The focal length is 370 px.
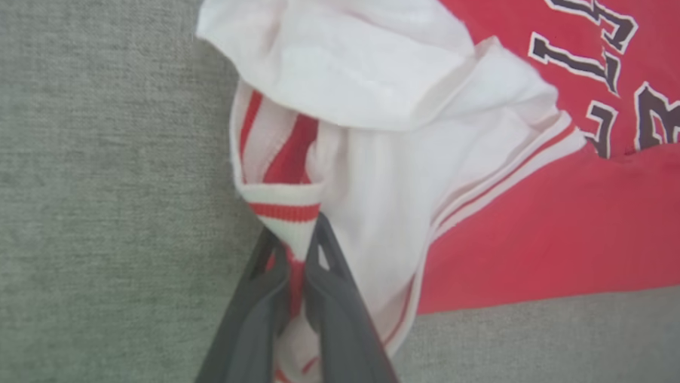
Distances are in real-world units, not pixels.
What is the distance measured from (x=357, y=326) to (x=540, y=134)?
0.120m

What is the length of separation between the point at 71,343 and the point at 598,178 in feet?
0.733

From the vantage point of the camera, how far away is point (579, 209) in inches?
7.09

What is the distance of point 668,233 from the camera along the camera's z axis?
0.214 metres

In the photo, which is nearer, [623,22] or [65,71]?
[65,71]

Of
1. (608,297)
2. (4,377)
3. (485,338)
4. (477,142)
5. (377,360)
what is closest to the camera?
(377,360)

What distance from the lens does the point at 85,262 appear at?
10.1 cm

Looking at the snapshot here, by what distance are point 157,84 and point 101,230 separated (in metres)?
0.047

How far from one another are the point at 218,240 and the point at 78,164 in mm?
46

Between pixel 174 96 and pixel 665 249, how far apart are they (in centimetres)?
26.2

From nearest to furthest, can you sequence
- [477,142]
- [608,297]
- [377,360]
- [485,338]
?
[377,360] → [477,142] → [485,338] → [608,297]

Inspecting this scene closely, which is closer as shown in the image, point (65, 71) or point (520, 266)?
point (65, 71)

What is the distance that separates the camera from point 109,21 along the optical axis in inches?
4.24

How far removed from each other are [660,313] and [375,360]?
0.244m

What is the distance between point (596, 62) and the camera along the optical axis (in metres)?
0.195

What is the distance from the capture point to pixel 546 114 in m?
0.149

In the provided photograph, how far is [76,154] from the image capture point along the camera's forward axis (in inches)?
3.99

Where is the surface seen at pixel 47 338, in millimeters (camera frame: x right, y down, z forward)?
(-83, 42, 96)

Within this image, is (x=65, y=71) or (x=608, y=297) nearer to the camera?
(x=65, y=71)

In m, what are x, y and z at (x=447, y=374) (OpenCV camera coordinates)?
(0.045, 0.076, 0.157)

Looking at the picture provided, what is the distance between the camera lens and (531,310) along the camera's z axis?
0.580 feet

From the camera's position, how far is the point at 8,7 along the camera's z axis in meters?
0.097

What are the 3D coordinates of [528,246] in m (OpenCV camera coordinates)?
(0.083, 0.024, 0.169)
